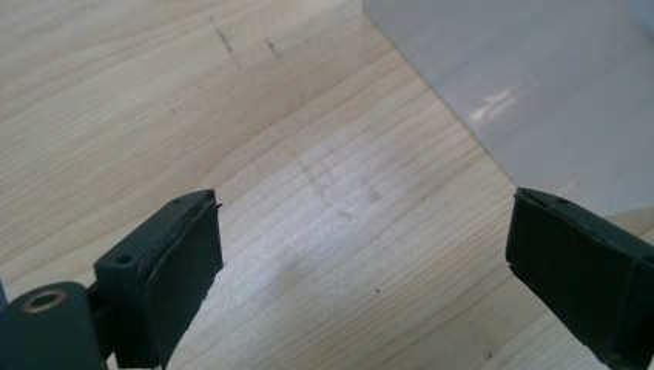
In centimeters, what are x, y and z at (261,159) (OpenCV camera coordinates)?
(-3.2, -1.3, 16.5)

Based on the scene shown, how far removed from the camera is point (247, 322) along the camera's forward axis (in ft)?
0.470

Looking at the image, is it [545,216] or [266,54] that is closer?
[545,216]

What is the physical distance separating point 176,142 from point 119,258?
120 mm

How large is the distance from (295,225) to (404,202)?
5.2cm

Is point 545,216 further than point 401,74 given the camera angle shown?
No

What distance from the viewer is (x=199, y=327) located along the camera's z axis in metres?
0.143

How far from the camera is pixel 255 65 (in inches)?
7.13

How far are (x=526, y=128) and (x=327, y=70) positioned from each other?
0.104 metres

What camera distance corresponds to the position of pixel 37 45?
192 millimetres

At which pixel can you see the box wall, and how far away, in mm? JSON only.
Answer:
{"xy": [540, 93], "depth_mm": 168}

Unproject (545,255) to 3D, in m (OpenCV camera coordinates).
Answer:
(0.053, 0.017, 0.082)

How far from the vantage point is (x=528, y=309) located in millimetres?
139

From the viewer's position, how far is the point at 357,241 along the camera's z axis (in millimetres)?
151

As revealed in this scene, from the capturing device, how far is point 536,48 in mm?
175

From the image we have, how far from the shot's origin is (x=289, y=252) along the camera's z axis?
151 mm

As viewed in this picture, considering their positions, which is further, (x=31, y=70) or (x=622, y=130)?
(x=31, y=70)

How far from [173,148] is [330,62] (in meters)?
0.093
